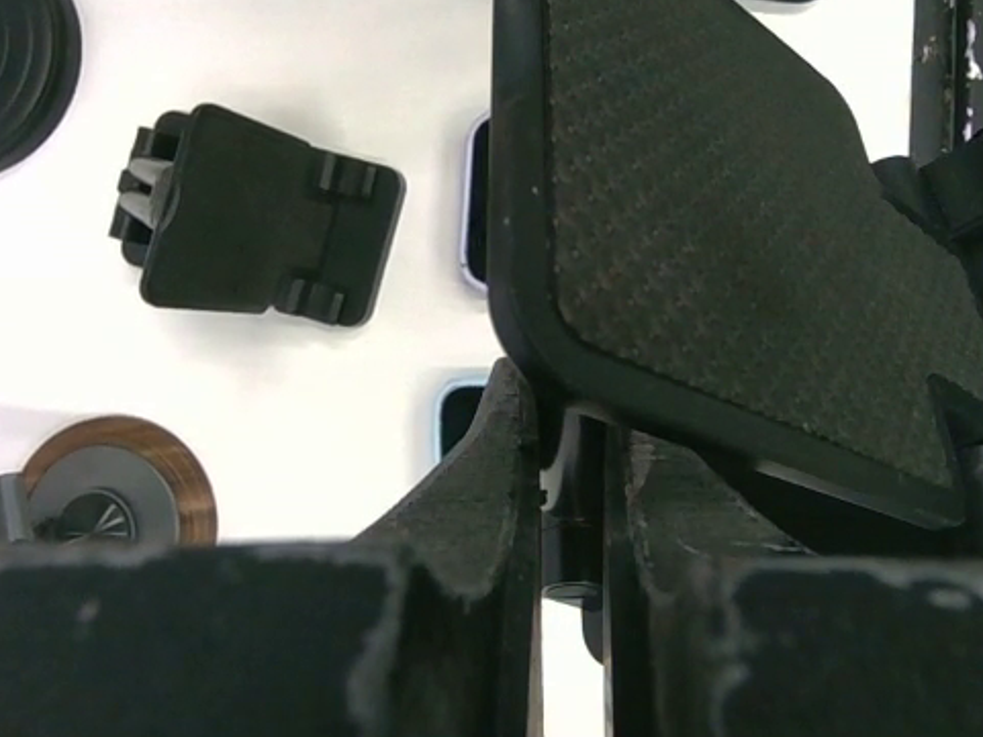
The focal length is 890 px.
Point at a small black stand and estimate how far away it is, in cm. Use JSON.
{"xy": [250, 219], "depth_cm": 31.6}
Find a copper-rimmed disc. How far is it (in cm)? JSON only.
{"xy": [119, 482], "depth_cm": 37.4}
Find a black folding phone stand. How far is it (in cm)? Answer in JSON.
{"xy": [732, 221], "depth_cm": 9.8}
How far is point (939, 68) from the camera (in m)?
0.359
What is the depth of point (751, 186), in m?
0.104
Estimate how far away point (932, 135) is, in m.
0.358
